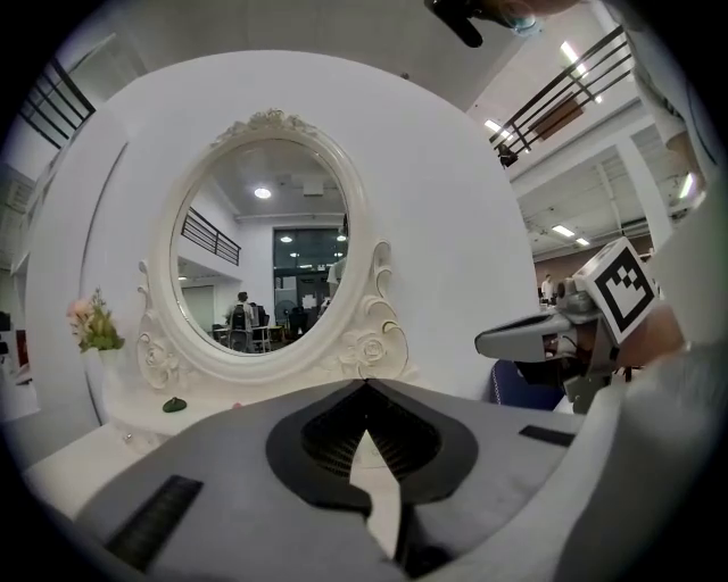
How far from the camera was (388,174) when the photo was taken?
1.461ft

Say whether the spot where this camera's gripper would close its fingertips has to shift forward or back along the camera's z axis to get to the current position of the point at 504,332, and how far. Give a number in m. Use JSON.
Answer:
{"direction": "forward", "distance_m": 0.041}

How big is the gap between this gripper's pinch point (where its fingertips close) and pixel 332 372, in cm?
25.4

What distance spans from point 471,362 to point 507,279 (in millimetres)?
337

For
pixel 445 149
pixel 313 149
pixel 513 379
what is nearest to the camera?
pixel 313 149

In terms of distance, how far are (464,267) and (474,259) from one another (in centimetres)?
5.9

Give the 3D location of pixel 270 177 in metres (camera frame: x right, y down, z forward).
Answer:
(-0.257, -0.307, 0.381)

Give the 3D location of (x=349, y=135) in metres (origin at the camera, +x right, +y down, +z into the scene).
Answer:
(-0.048, -0.491, 0.432)

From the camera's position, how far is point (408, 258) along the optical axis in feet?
1.41

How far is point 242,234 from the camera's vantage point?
0.38 metres

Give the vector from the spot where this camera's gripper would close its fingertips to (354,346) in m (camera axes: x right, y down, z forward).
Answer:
(-0.029, 0.058, 0.226)

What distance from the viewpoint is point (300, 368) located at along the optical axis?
0.995ft

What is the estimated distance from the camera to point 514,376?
428 millimetres

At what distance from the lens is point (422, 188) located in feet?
1.54

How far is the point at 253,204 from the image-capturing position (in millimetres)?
375

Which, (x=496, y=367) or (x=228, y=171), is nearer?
(x=228, y=171)

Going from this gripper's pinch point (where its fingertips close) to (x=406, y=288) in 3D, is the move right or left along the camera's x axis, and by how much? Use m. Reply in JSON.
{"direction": "right", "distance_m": 0.096}

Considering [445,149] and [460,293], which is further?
[445,149]

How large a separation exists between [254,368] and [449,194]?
0.71 meters

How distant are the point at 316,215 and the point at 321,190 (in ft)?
0.23

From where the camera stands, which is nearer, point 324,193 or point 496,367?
point 324,193

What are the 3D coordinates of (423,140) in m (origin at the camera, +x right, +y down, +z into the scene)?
(0.221, -0.568, 0.505)

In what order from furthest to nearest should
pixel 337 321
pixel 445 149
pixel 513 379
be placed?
pixel 445 149
pixel 513 379
pixel 337 321

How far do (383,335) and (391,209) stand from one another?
12.84 inches

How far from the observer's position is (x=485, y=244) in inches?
19.97

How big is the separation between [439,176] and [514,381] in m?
0.73

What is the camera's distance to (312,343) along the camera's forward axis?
31.1 centimetres
